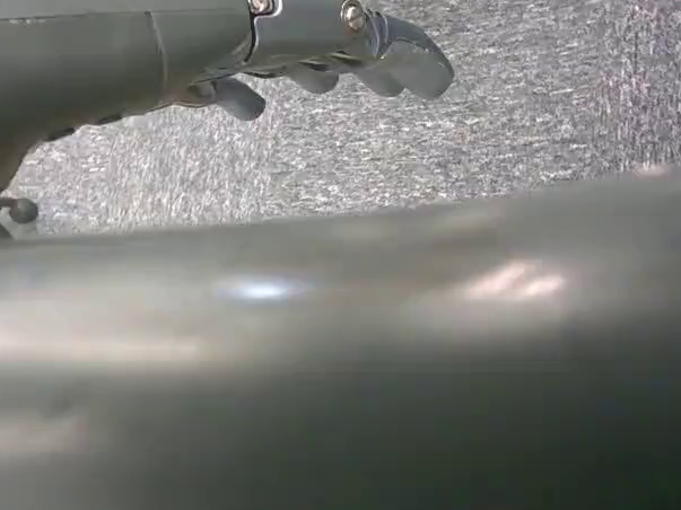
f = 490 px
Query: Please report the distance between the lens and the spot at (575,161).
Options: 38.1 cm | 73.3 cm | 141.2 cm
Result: 38.1 cm
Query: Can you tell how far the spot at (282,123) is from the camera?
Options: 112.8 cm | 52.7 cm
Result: 52.7 cm
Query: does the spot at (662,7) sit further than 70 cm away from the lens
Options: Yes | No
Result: No
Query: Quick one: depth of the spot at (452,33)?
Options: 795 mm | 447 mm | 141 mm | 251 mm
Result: 447 mm
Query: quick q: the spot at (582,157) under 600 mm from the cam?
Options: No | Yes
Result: Yes
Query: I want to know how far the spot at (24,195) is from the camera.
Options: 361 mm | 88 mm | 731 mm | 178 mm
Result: 731 mm
